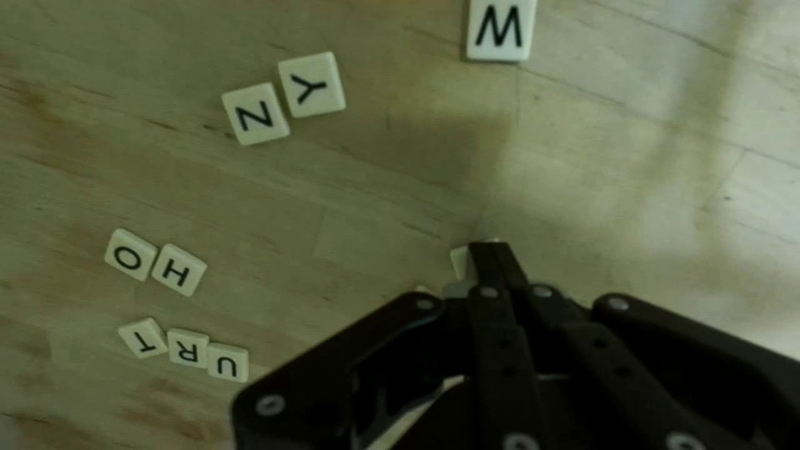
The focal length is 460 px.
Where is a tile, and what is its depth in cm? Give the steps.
Position in the image: (309, 72)
Edge pixels: (306, 56), (317, 114)
Size in pixels = sqrt((317 - 306)^2 + (114 - 56)^2) = 59 px
Real size ≈ 1.8 cm
Distance = focal length * real size / size in pixels = 460 * 1.8 / 59 = 14.0 cm
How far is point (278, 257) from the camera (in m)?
0.19
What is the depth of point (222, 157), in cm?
17.1
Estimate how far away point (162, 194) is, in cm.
18.2
